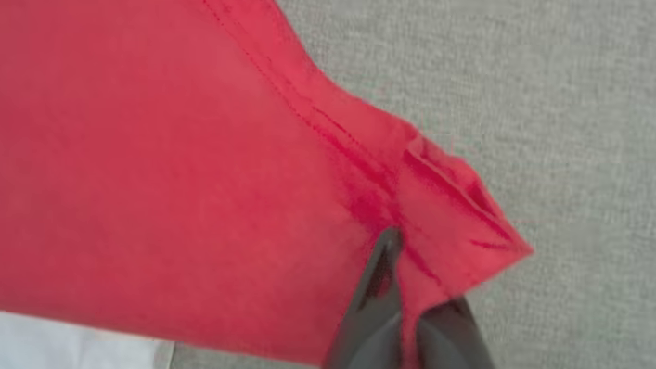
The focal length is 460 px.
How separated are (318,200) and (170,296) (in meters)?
0.065

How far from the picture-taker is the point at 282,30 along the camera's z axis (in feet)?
0.555

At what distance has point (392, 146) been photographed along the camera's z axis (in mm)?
161

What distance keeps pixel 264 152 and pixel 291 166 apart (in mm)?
11

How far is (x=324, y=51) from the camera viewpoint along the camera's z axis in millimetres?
167

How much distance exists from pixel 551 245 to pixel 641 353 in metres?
0.053

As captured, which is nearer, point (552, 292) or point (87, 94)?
point (552, 292)

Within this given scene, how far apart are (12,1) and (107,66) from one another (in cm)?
4.3

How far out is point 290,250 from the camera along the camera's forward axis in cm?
16.8

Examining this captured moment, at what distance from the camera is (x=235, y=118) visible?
0.170 meters

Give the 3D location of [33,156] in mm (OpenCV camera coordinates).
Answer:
(-106, -10, 180)

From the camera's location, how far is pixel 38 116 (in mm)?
179

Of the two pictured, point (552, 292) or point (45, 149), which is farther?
point (45, 149)

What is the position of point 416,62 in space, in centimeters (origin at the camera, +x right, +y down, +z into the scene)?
(3.2, -4.4, 16.4)

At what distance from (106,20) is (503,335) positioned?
7.22 inches

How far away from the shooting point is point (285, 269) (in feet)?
0.552

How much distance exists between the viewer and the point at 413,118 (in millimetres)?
162

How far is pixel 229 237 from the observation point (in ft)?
0.560

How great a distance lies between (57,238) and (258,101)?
3.52 inches

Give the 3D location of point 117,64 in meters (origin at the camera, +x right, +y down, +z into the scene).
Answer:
(-0.075, -0.043, 0.176)
